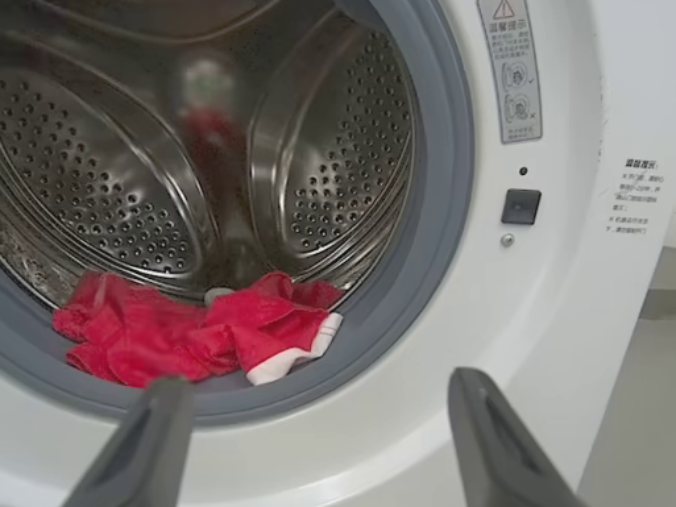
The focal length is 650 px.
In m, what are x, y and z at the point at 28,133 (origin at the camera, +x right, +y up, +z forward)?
(-0.302, 0.117, 0.627)

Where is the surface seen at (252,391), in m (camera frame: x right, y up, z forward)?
(-0.053, -0.086, 0.398)

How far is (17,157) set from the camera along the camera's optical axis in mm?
631

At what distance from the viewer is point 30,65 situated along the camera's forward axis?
23.76 inches

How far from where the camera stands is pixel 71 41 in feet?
1.96

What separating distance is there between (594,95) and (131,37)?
0.44 m

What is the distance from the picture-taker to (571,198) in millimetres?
368

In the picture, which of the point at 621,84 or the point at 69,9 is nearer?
the point at 621,84

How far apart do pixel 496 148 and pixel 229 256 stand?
405 millimetres

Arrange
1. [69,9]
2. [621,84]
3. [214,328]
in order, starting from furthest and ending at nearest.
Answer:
[69,9] → [214,328] → [621,84]

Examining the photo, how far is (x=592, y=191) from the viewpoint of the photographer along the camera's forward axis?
1.168 feet

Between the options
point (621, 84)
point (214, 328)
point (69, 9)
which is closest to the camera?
point (621, 84)

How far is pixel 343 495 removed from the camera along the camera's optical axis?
0.42 meters

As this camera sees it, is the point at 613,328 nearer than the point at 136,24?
Yes

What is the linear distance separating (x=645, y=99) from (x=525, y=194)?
0.08 metres

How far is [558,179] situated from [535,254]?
4.7 centimetres

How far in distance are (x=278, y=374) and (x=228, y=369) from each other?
0.126 ft

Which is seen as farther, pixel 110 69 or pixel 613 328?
pixel 110 69

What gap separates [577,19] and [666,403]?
801mm

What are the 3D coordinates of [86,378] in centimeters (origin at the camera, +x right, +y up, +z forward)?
(-15.0, -7.5, 38.0)

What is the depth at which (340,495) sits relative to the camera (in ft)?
1.39

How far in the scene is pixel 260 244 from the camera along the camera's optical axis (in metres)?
0.70

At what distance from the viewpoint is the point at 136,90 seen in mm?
633
